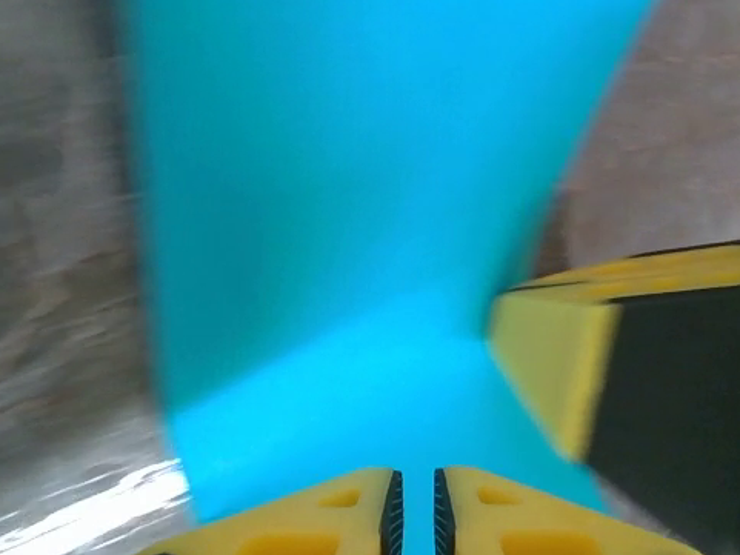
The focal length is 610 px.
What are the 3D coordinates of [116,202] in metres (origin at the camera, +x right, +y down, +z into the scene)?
(-0.042, -0.012, 0.102)

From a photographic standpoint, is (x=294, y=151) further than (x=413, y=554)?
No

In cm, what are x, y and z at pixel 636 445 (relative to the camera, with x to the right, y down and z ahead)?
(5.3, 3.3, 11.7)

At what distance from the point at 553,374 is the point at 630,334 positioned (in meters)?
0.020

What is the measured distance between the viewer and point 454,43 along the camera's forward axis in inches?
5.06

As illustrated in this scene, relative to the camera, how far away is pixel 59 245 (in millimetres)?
99

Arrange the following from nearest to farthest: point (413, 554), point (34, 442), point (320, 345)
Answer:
point (34, 442)
point (320, 345)
point (413, 554)

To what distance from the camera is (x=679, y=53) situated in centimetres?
17.5

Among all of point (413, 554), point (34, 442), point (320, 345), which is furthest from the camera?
point (413, 554)

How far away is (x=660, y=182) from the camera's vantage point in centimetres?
18.2

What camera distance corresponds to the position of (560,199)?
0.520ft

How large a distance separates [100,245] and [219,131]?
28 mm

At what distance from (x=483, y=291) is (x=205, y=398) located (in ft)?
0.230

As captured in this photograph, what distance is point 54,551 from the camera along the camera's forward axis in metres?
0.107

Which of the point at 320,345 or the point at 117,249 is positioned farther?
the point at 320,345

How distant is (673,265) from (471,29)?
0.235 ft

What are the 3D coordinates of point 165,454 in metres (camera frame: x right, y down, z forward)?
(-0.038, 0.033, 0.114)

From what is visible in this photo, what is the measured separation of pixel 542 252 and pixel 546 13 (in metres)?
0.060

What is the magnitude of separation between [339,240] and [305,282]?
0.43 inches

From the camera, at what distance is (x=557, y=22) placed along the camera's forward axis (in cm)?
14.5

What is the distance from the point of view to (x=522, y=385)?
5.45 inches

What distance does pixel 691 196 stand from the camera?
0.193m

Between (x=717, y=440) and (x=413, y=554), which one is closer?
(x=717, y=440)
